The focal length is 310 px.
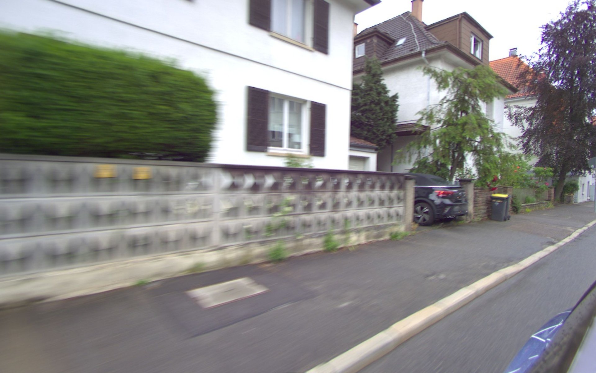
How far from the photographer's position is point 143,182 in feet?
13.1

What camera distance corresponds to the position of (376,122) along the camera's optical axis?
14.1 meters

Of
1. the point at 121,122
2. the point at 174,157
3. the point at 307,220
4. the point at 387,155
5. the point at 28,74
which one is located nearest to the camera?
the point at 28,74

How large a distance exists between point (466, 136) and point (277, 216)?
31.4 ft

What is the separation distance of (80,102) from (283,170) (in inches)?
113

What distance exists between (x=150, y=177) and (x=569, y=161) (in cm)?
2633

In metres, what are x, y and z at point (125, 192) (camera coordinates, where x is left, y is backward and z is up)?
(1.98, -3.62, -0.11)

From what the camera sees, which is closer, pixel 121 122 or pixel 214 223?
pixel 121 122

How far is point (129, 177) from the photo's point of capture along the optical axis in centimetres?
365

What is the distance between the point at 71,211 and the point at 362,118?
12.2 metres

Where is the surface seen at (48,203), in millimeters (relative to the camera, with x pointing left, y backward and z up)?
(2539, -3188, -200)

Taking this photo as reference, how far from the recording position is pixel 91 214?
3416mm

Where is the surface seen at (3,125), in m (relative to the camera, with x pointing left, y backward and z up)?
(2.70, -2.87, 0.52)

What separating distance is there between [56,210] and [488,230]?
31.7 feet

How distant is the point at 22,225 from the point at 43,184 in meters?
0.42

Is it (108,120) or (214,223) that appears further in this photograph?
(214,223)

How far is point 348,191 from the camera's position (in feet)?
20.4

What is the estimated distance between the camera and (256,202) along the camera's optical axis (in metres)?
4.79

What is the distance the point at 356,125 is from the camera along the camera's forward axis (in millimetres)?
15287

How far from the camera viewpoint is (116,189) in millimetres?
3698

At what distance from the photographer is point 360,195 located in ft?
21.2

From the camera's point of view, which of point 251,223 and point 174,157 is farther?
point 251,223

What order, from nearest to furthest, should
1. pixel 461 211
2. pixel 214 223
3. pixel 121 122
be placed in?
pixel 121 122 → pixel 214 223 → pixel 461 211
